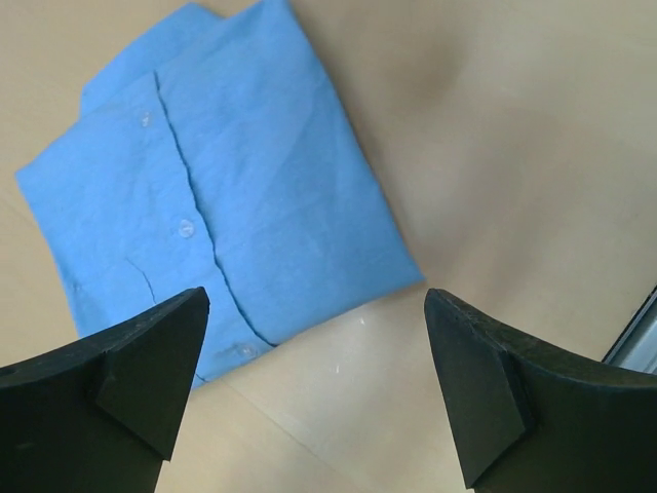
distance camera to the spot at [109, 235]: 11.6 in
depth at the spot at [312, 112]: 9.3 in
the spot at [16, 376] / the spot at [203, 383] distance: 8.7 in
